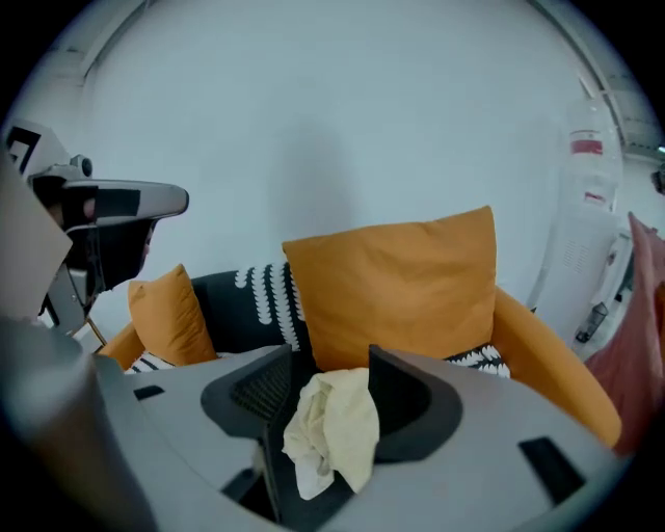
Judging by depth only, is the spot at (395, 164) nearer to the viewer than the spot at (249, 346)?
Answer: Yes.
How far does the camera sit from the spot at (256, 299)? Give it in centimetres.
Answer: Around 45.3 cm.
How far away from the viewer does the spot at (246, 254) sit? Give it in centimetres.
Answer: Around 47.3 cm.
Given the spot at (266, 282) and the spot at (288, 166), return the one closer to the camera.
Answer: The spot at (288, 166).
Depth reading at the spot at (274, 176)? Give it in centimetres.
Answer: Around 38.8 cm.
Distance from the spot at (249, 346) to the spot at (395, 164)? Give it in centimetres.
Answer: Around 72.3 cm.
